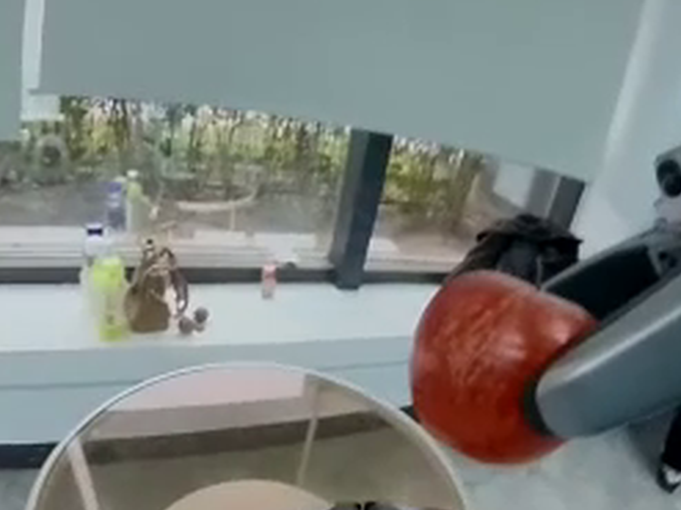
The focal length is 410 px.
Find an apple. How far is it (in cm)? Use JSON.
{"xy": [489, 368], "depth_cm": 14.4}
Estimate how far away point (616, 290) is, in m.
0.197
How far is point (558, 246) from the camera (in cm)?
149.7
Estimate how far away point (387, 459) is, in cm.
71.6
